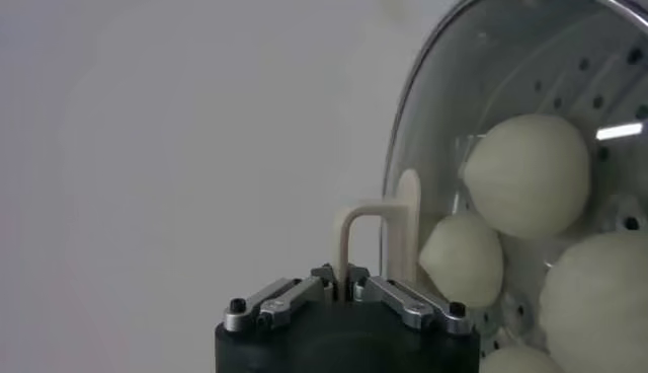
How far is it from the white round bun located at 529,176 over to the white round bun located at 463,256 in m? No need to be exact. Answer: 0.09 m
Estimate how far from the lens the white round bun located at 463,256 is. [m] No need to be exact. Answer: 0.25 m
